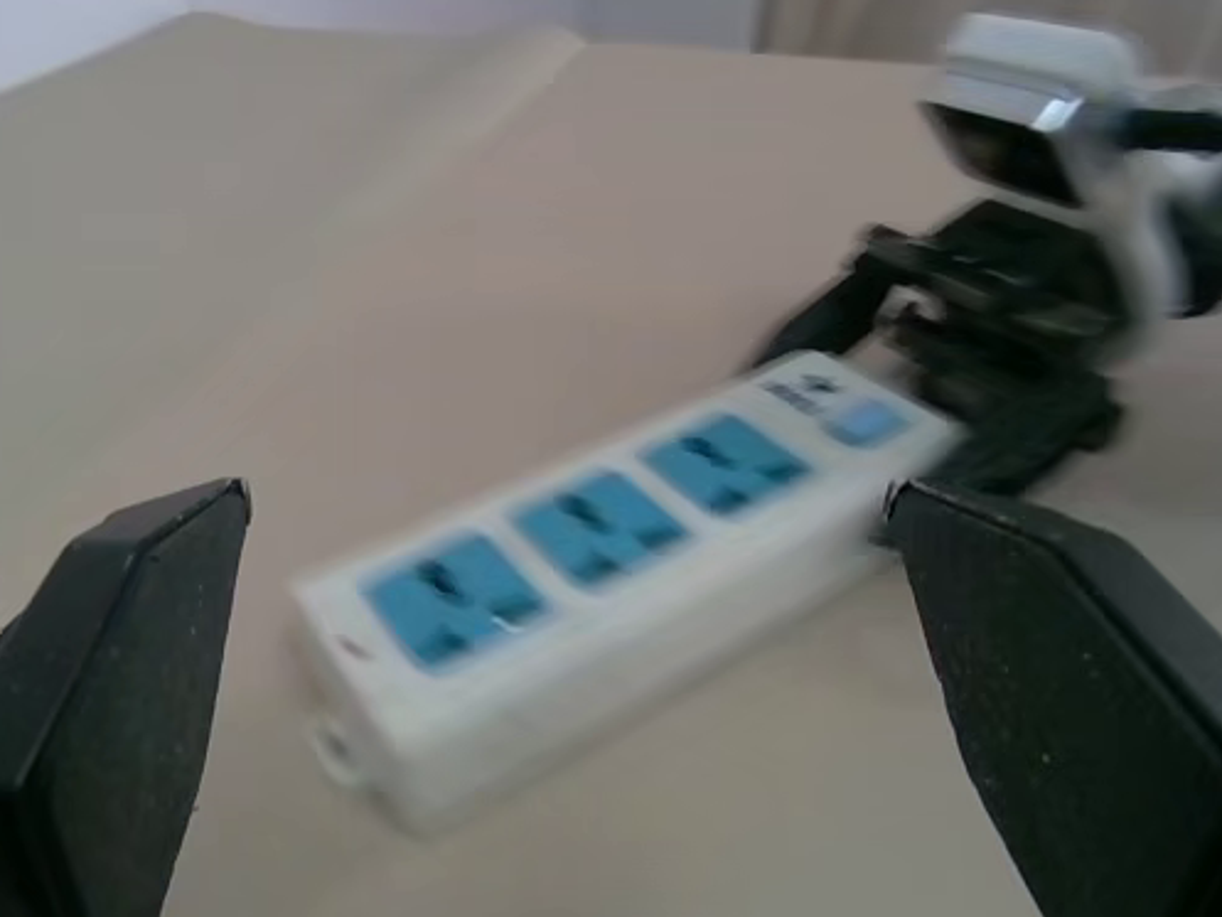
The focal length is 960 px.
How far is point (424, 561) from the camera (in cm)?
24.7
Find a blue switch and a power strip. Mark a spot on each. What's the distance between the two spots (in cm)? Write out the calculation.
Blue switch: at (724, 463), depth ≈ 27.1 cm
Power strip: at (505, 633), depth ≈ 22.6 cm
Offset in the image plane ≈ 7.4 cm
Depth offset = 27.1 − 22.6 = 4.5 cm
Straight-line distance = √(offset in the image plane² + depth offset²) = √(7.4² + 4.5²) = 8.7 cm
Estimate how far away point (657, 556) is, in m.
0.241
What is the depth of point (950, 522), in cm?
9.1
